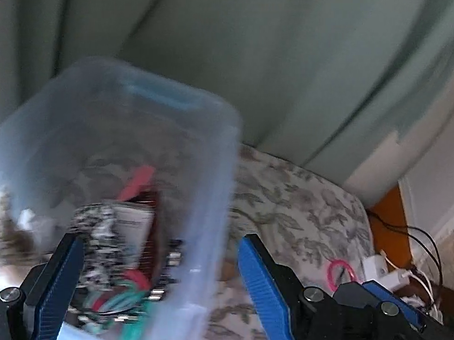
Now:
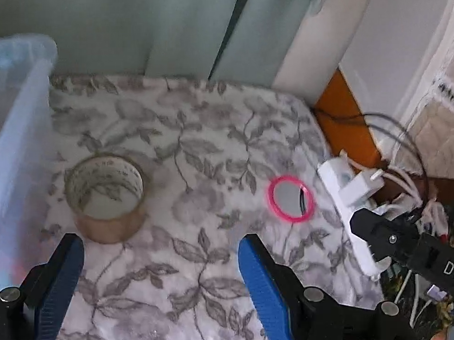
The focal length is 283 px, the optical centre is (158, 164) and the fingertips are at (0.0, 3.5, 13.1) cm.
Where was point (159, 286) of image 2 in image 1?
[246, 321]
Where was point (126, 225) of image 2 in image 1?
[230, 269]
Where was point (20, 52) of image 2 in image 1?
[199, 104]
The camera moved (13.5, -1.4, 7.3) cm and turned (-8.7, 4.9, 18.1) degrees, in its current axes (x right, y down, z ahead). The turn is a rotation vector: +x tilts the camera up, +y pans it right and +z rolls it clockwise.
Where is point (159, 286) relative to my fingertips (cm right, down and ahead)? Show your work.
In image 1: (246, 321)
Lens distortion: too large to triangulate
Depth ≈ 27.6 cm
Right of the camera ≈ 0.1 cm
Down from the camera ≈ 12.6 cm
Offset = (right, down, depth) − fingertips = (0.1, 12.6, 27.6) − (0.0, 3.5, 13.1) = (0.1, 9.1, 14.5) cm
Between the fingers? no
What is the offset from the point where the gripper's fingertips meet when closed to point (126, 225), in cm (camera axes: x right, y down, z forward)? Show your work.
In image 1: (230, 269)
Lens distortion: too large to triangulate
Depth ≈ 28.1 cm
Right of the camera = (x − centre x) × depth / focal length = (126 − 158) × 28.1 / 283 = -3.2 cm
Down from the camera = (y − centre y) × depth / focal length = (225 − 164) × 28.1 / 283 = 6.1 cm
Offset = (right, down, depth) − fingertips = (-3.2, 6.1, 28.1) − (0.0, 3.5, 13.1) = (-3.2, 2.6, 15.0) cm
Between the fingers? no
